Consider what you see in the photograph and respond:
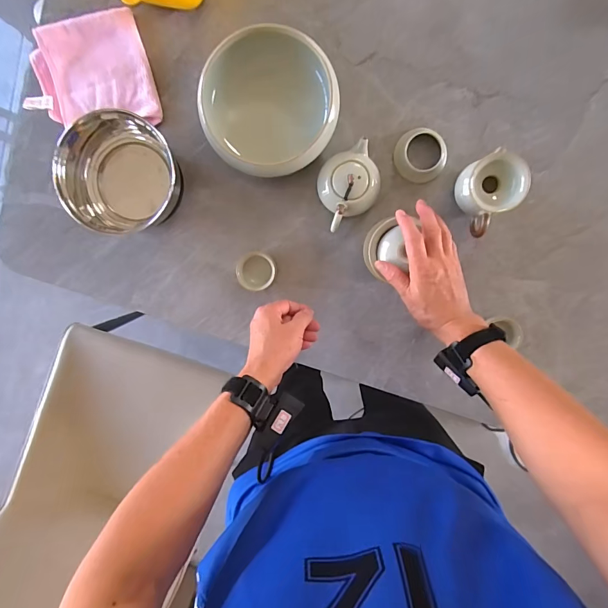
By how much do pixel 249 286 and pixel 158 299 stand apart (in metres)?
0.163

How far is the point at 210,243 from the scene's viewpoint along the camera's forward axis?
0.607m

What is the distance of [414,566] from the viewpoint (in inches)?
10.48

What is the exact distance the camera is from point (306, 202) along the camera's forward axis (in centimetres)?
59.2

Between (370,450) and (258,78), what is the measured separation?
0.522 m

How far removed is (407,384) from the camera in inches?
24.48

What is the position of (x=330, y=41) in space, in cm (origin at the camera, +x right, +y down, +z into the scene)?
(3.9, -38.5, 56.1)

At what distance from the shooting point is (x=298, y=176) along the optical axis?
23.11 inches

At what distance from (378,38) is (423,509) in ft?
1.997

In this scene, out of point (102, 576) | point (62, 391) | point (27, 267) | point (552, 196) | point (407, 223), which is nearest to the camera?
point (102, 576)

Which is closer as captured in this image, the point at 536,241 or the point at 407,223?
the point at 407,223

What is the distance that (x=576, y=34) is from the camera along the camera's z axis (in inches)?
21.20

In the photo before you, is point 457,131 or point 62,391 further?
point 62,391

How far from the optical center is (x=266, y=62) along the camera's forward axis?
0.528 meters

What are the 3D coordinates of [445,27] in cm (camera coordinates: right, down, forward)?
(20.6, -40.1, 55.5)

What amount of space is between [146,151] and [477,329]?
1.704ft

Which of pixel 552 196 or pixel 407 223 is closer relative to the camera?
pixel 407 223

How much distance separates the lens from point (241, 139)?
1.876 feet

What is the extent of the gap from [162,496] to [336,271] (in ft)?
1.272

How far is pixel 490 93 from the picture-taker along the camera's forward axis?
0.557m

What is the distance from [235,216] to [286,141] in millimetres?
137

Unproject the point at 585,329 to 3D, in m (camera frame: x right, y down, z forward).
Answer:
(0.448, 0.040, 0.608)

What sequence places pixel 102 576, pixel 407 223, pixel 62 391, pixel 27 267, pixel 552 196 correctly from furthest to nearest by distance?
pixel 62 391 > pixel 27 267 > pixel 552 196 > pixel 407 223 > pixel 102 576
